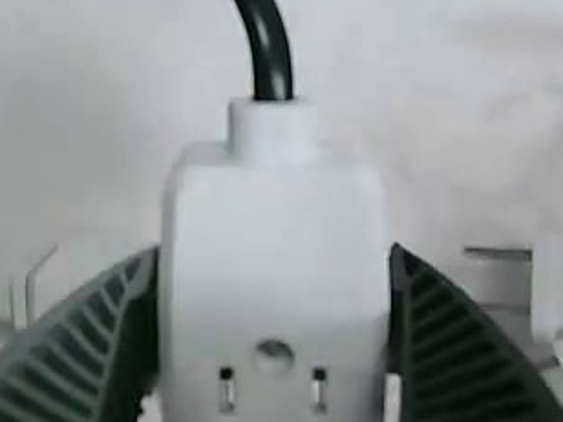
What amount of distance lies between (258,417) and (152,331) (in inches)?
0.74

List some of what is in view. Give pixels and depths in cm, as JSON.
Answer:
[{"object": "white outlet socket", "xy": [273, 327], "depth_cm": 10.8}]

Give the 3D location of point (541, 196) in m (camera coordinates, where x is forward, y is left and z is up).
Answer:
(0.180, -0.055, 0.003)

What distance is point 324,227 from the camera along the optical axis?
0.352 ft

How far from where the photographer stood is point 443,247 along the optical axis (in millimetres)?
188

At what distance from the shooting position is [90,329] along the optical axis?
0.350 ft

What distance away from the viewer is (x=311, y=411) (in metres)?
0.109

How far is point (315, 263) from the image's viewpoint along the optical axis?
0.108 metres

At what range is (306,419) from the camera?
0.109m

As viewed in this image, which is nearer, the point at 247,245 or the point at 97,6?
the point at 247,245

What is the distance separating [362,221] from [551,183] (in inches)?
3.34

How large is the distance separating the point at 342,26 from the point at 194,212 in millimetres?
74

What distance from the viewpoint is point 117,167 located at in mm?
183

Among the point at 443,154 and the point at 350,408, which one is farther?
the point at 443,154

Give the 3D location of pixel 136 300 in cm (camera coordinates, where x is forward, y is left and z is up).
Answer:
(11.3, 2.0, -1.2)

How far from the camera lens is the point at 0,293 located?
19.9 centimetres

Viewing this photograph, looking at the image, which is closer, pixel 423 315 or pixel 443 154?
pixel 423 315

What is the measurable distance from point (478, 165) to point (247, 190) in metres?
0.084
